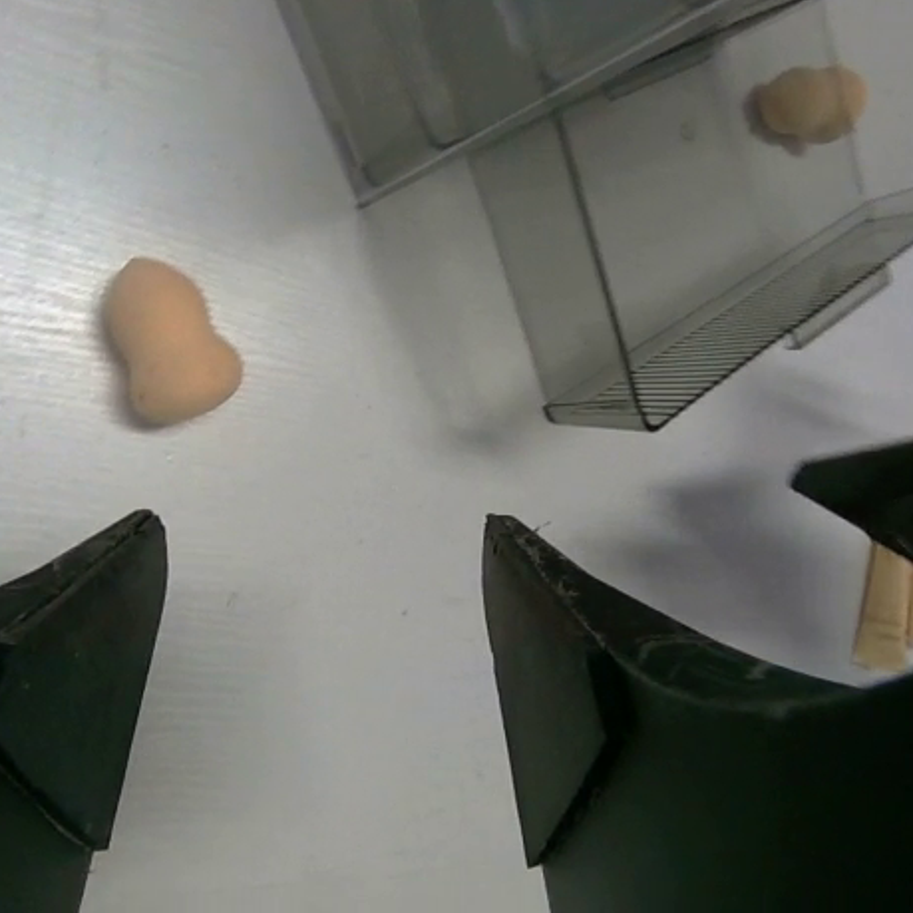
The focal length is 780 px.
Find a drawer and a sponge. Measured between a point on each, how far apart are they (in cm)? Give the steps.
Drawer: at (723, 257), depth: about 41.8 cm
Sponge: at (806, 104), depth: about 40.7 cm
Difference in the image plane: about 8.8 cm
Depth difference = 41.8 - 40.7 = 1.1 cm
Distance = sqrt(difference in the image plane^2 + depth difference^2) = sqrt(8.8^2 + 1.1^2) = 8.9 cm
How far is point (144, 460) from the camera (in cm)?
27.9
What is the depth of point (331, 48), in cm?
29.0
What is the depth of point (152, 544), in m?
0.142
